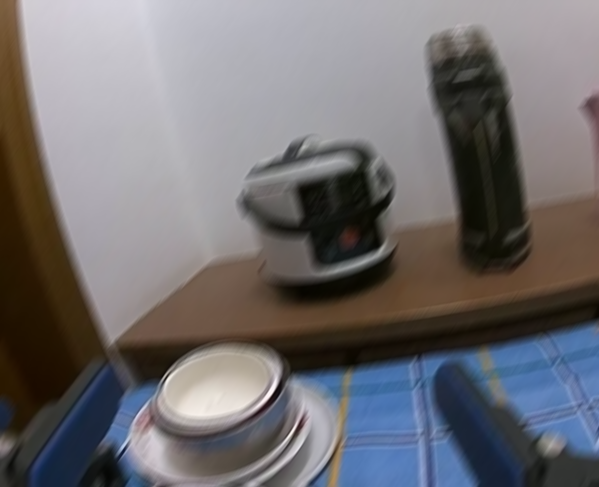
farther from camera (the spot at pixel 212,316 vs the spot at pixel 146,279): spot at pixel 146,279
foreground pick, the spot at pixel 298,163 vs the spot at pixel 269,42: spot at pixel 298,163
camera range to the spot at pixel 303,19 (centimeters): 72.3
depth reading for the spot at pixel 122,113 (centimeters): 65.4
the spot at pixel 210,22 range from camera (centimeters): 75.6
